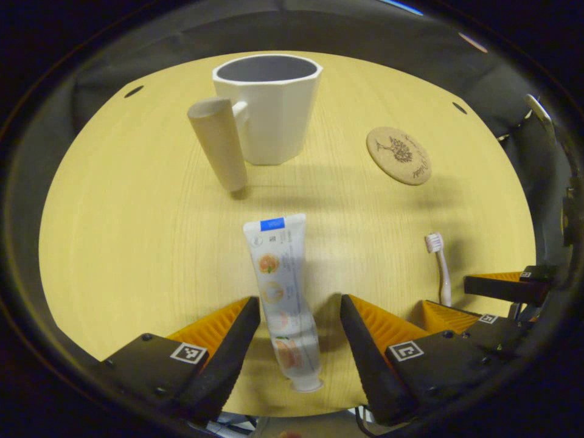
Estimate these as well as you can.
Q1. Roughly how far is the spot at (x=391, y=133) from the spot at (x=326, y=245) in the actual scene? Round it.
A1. 20 cm

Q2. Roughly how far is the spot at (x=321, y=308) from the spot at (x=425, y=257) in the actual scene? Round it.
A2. 13 cm

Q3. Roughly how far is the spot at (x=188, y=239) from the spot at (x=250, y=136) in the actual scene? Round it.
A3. 12 cm

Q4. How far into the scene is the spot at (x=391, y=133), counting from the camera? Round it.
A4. 22 cm

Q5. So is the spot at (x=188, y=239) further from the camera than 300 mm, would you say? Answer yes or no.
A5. No

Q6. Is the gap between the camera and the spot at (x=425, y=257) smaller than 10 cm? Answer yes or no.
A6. No

